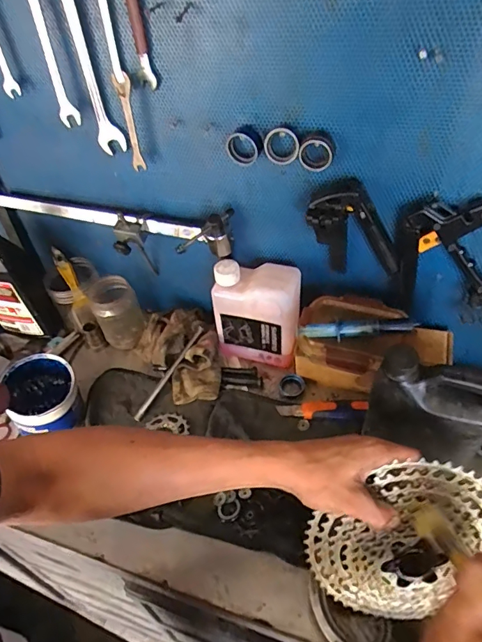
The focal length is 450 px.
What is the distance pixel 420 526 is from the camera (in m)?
0.427

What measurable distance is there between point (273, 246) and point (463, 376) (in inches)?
11.73

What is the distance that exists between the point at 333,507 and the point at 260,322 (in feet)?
1.014

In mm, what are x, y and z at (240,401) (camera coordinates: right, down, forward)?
(-1, 124, 688)

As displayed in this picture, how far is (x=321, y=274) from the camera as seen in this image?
25.44 inches

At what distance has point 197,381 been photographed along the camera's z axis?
0.706 m

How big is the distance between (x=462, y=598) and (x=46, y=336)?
2.321 feet

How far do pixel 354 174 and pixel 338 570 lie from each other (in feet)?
1.423

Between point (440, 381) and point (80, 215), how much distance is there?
539 mm

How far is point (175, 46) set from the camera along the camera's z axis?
0.497 m

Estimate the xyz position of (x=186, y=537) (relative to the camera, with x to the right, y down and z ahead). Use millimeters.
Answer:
(-69, 271, 564)

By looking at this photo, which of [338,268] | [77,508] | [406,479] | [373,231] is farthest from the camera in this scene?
[338,268]

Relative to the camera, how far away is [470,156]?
1.584 ft

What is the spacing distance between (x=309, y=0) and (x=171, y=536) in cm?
61.3

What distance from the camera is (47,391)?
681mm

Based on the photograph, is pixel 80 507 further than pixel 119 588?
No

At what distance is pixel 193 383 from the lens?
70.5 cm

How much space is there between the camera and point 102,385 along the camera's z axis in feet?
2.390

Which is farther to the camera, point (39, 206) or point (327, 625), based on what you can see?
point (39, 206)

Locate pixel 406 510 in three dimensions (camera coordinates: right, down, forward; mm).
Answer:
(157, 179, 428)

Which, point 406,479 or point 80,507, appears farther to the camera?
point 406,479

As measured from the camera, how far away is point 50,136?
2.013 feet

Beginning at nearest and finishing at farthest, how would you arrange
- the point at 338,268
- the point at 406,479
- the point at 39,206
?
the point at 406,479 → the point at 338,268 → the point at 39,206
